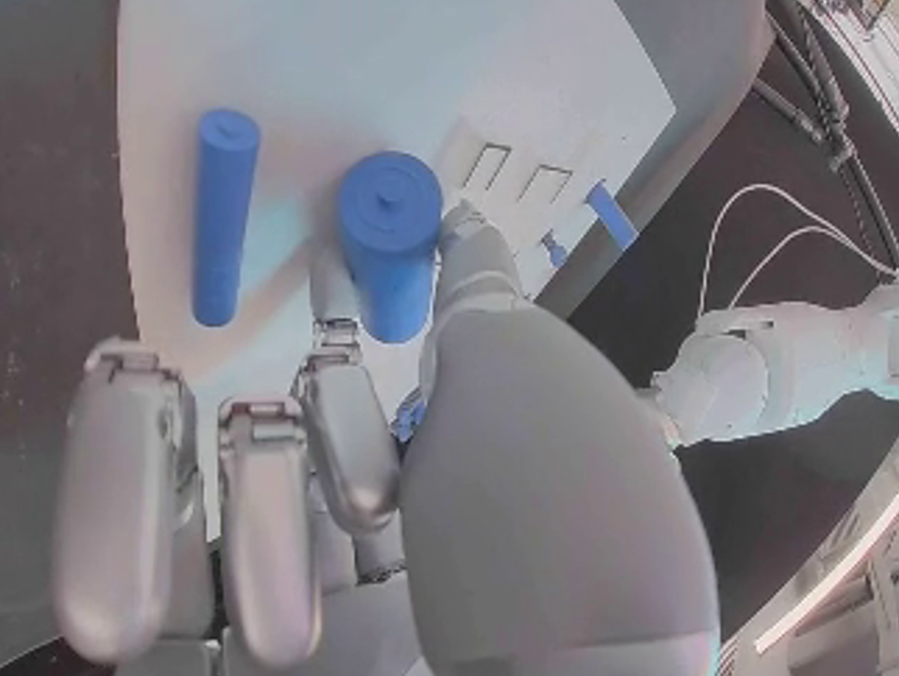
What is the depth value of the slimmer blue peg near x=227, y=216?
Around 8.0 cm.
